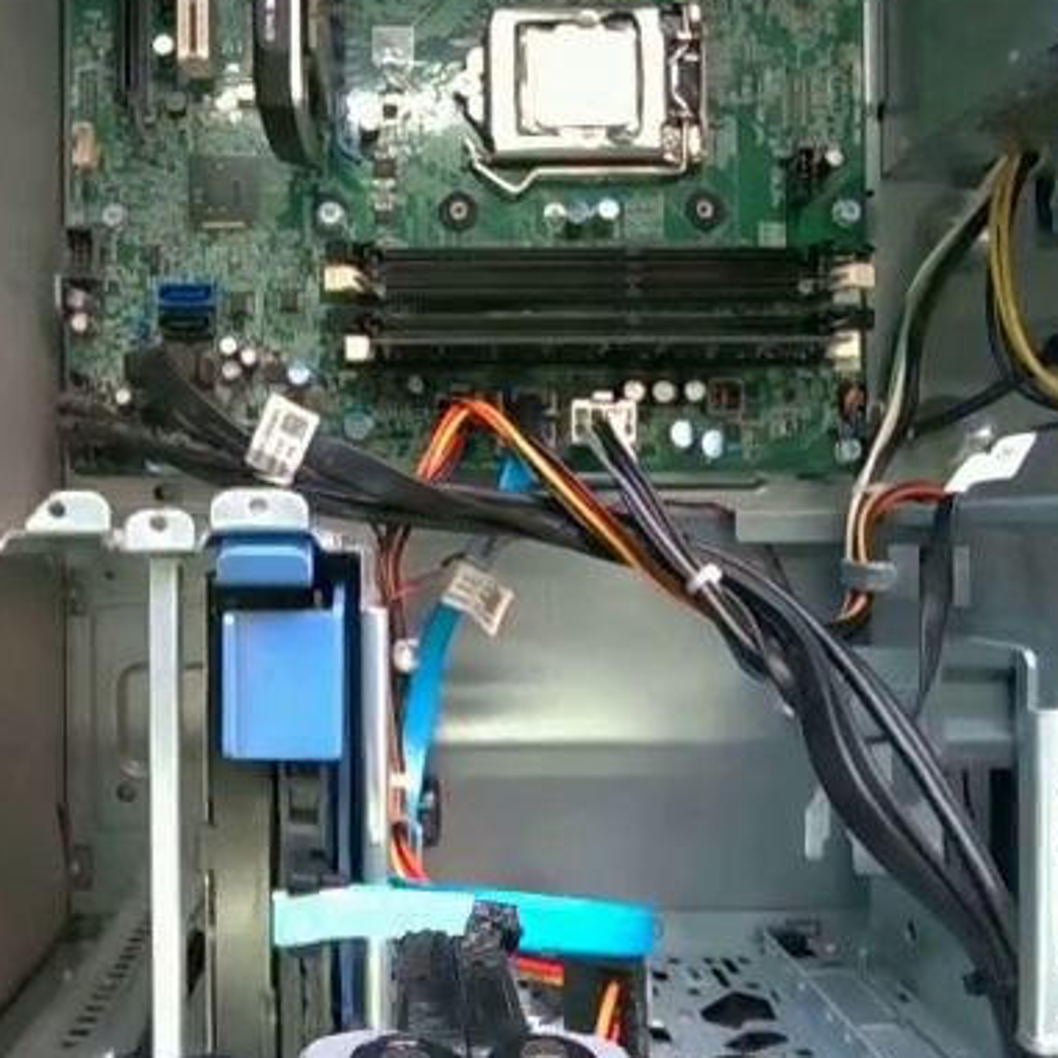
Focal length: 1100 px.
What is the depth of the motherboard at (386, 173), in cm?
33.8
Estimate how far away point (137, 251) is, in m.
0.34
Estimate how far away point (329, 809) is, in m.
0.20
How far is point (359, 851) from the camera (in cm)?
20.8
